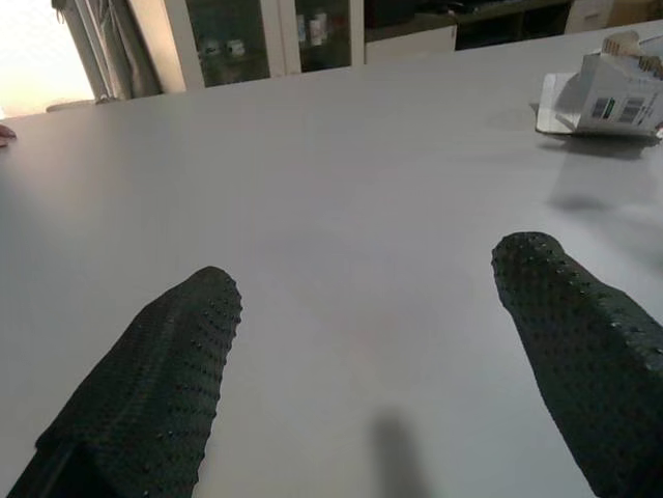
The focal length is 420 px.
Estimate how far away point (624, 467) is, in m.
0.061
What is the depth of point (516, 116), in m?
0.439
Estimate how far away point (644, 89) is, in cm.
32.8
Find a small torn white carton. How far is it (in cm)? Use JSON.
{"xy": [613, 98], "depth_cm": 34.1}
